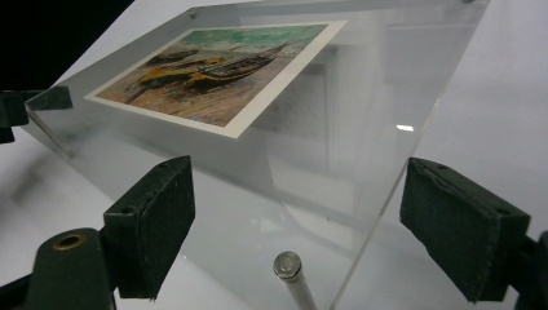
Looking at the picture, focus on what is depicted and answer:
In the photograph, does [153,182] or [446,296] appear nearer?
[153,182]

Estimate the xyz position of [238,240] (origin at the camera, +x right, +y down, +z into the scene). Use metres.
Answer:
(-0.020, 0.050, 0.163)

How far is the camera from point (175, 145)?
0.24 meters

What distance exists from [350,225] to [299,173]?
0.146 ft

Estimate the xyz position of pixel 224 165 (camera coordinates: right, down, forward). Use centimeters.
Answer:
(-3.5, 0.8, 20.0)

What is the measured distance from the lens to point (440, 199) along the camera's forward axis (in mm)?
77

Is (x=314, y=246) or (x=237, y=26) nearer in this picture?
(x=314, y=246)

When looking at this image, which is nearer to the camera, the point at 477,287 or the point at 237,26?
the point at 477,287

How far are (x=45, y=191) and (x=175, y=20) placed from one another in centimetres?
27.1

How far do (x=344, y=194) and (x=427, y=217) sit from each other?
0.07 m

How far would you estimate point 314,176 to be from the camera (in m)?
0.17

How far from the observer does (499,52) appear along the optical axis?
160 mm

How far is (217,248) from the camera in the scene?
0.17 m

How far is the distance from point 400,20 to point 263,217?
0.18m

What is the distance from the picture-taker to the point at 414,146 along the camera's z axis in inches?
5.91

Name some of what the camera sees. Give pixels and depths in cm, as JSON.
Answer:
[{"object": "peg", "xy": [291, 274], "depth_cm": 7.4}]

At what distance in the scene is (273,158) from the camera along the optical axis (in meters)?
0.19

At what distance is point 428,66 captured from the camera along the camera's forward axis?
17.5 cm
